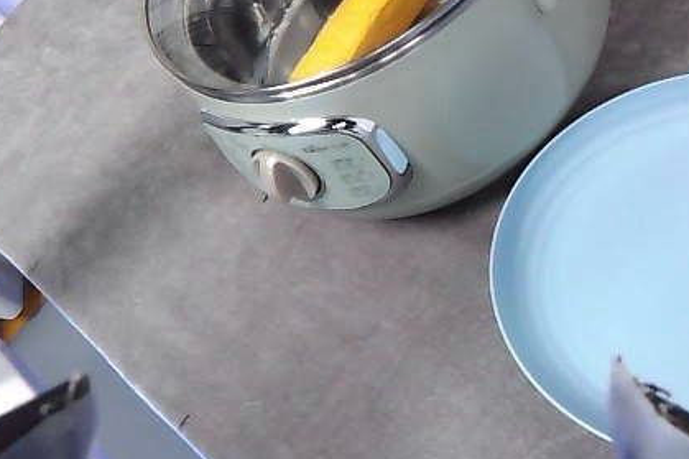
Which way should the camera turn, right or left, for the lid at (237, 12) to leave the frame before whatever is at the centre of the current view does?
=> right
To centre the lid in a zoomed-in view, which direction should the image itself be dragged, right or left?
=> right
